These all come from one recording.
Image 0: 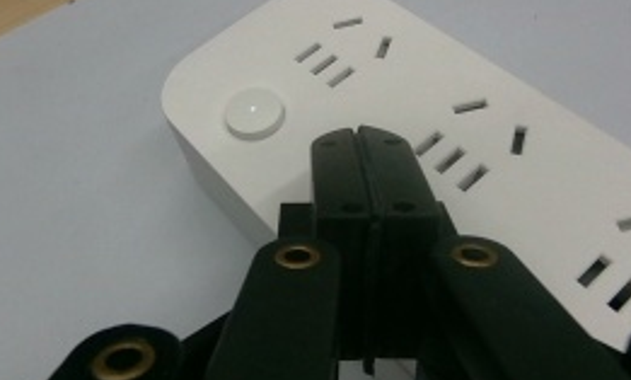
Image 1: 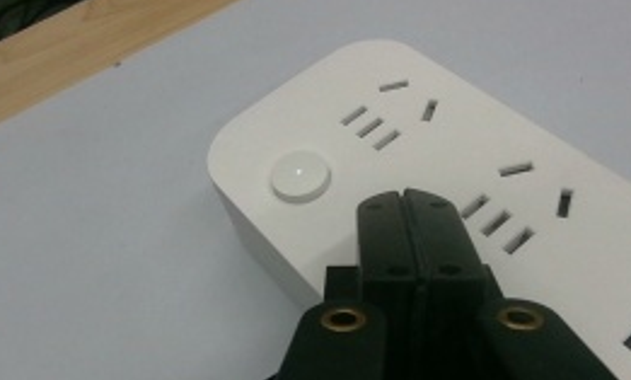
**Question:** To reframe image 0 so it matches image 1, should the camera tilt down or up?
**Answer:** up

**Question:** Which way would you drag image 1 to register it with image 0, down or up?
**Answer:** up

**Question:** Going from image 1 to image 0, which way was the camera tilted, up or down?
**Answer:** down

